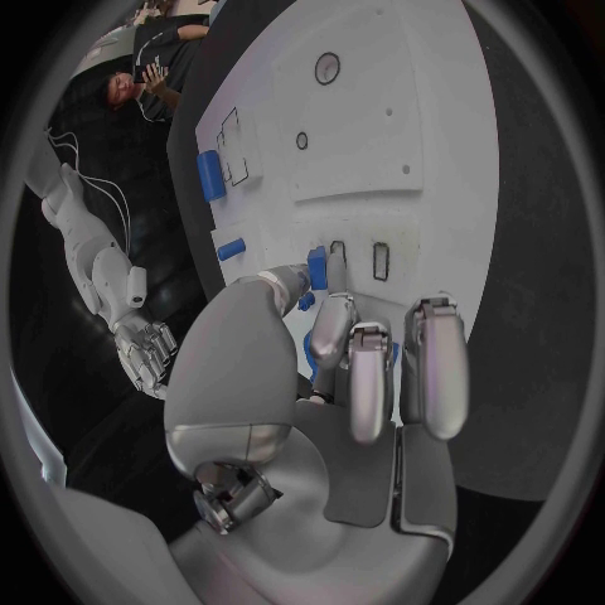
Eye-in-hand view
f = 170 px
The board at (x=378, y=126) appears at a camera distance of 82 mm.
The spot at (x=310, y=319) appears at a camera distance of 210 mm.
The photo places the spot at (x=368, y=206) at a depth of 115 mm.
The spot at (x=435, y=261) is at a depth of 98 mm.
